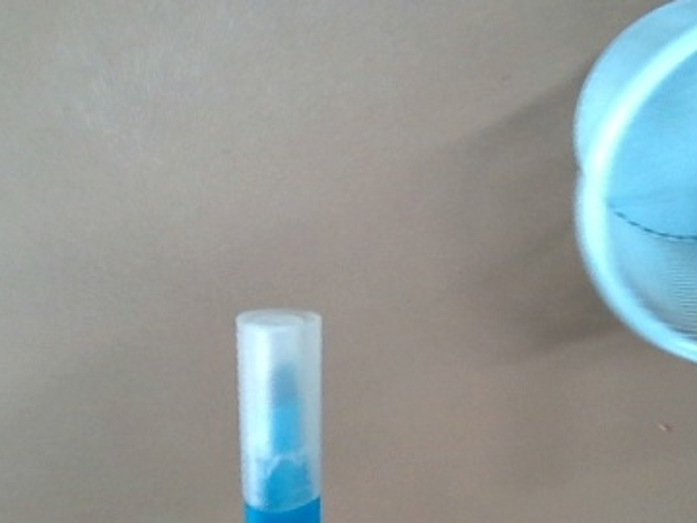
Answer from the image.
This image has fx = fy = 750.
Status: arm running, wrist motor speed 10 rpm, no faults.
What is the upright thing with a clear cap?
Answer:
It looks like a blue marker or highlighter.
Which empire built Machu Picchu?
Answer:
The Inca Empire
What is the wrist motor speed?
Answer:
The wrist motor speed is 10 rpm.
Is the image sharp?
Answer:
No, slightly blurry
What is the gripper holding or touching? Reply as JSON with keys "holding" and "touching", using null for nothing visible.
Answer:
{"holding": null, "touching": null}
I'd like the distance from the camera to the blue marker near 282,459. Give it in inches. Roughly is fine.
Answer:
5 inches.
